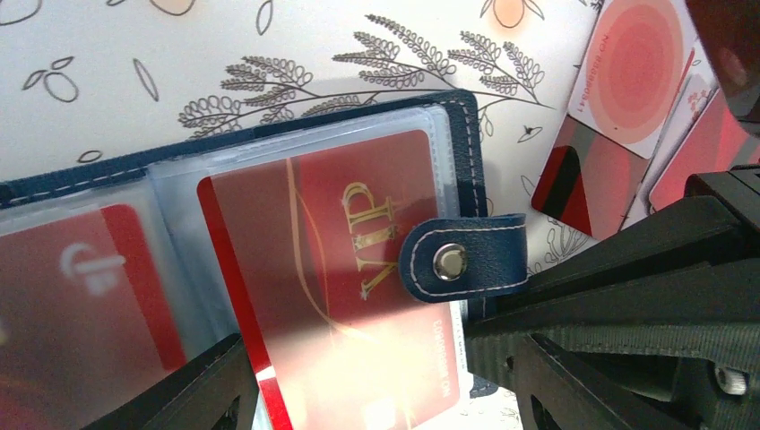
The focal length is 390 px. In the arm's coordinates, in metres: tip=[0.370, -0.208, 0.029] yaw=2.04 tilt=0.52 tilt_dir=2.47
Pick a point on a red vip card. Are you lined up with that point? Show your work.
Red vip card: pixel (312, 214)
Where the gripper would land: (376, 339)
Gap right in the image ≈ -0.015 m
Gap up in the image ≈ 0.036 m
Image right, in the arm's axes = (cos(yaw), sin(yaw)) = (cos(2.04), sin(2.04)) = (-0.452, 0.892)
Image up, in the arm's axes = (-sin(yaw), cos(yaw)) = (-0.892, -0.452)
Move = gap right × image right + gap up × image up = -0.015 × (-0.452, 0.892) + 0.036 × (-0.892, -0.452) = (-0.025, -0.030) m
Target = tip + move = (0.370, -0.208) + (-0.025, -0.030) = (0.345, -0.238) m
Distance to move = √((-0.025)² + (-0.030)²) = 0.039 m
Lined up (within 0.02 m)? 0.039 ≥ 0.02, so no
